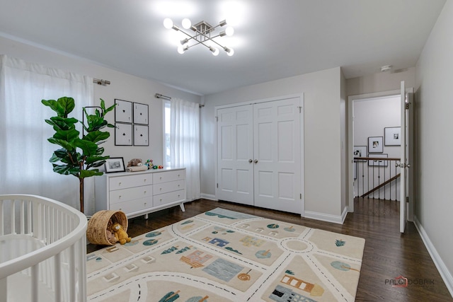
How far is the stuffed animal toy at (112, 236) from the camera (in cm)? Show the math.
Endpoints: (107, 229), (114, 244)
Physical size: about 20.0 cm
Size in the image = sqrt((114 - 107)^2 + (244 - 229)^2) = 17 px
Focal length: about 210 px
Distance from the camera = focal length * physical size / size in the image = 210 * 20.0 / 17 = 247.1 cm
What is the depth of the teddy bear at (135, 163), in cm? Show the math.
Endpoints: (127, 163), (142, 161)
Physical size: about 24.6 cm
Size in the image = sqrt((142 - 127)^2 + (163 - 161)^2) = 15 px
Distance from the camera = focal length * physical size / size in the image = 210 * 24.6 / 15 = 344.4 cm
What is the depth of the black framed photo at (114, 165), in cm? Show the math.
Endpoints: (104, 164), (124, 164)
Physical size: about 32.4 cm
Size in the image = 124 - 104 = 20 px
Distance from the camera = focal length * physical size / size in the image = 210 * 32.4 / 20 = 340.2 cm
